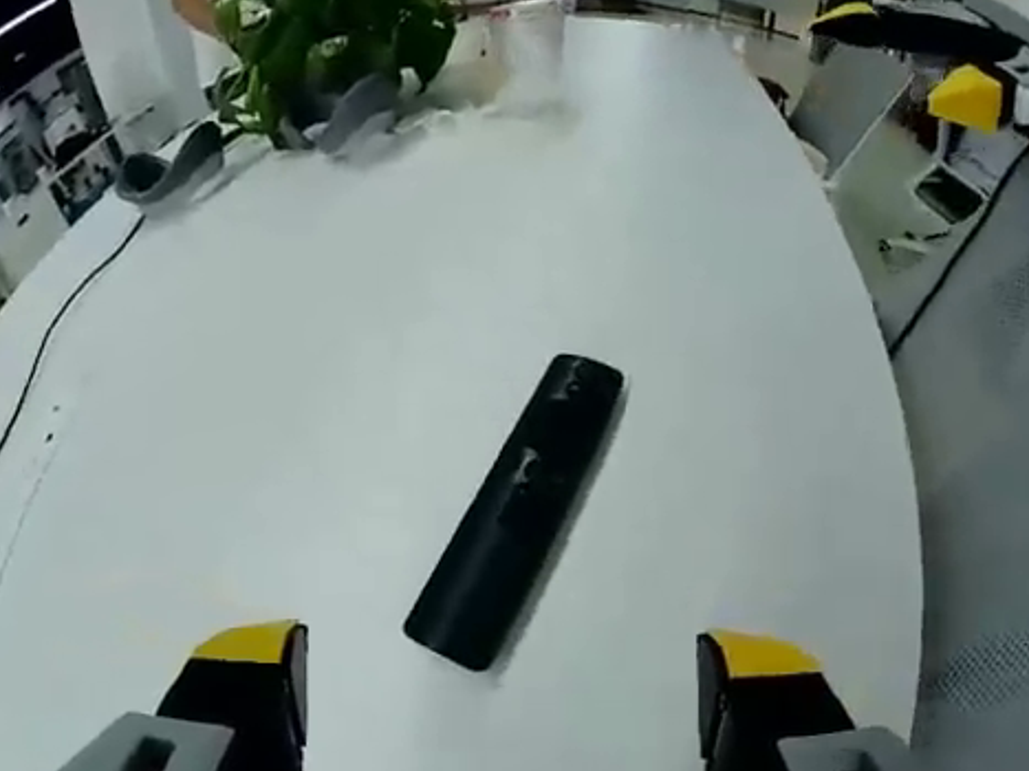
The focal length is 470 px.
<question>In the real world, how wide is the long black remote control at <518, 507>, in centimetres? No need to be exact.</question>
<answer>4 cm</answer>
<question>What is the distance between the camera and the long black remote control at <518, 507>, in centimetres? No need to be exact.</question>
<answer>18 cm</answer>
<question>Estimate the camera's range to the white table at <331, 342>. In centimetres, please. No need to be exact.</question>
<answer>27 cm</answer>
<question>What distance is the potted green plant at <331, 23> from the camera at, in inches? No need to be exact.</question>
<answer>14 in</answer>
